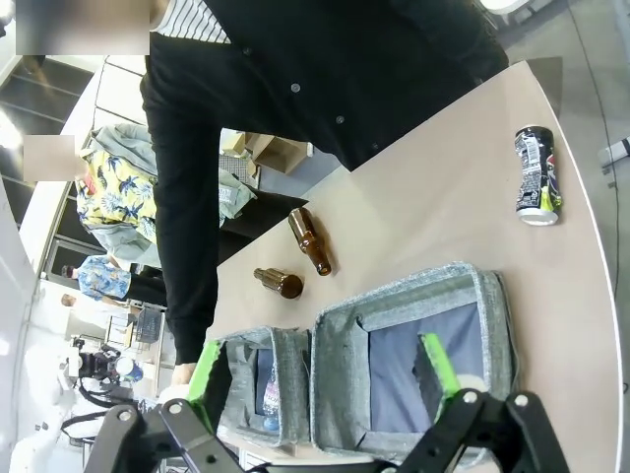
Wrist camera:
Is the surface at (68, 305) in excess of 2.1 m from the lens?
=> Yep.
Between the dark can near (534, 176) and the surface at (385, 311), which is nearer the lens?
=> dark can near (534, 176)
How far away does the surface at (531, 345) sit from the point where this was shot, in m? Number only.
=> 0.334
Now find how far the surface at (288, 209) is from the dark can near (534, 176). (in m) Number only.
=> 1.111
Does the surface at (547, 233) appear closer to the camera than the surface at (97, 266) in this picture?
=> Yep.
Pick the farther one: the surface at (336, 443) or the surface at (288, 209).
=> surface at (288, 209)
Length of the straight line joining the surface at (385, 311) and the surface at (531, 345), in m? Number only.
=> 0.234
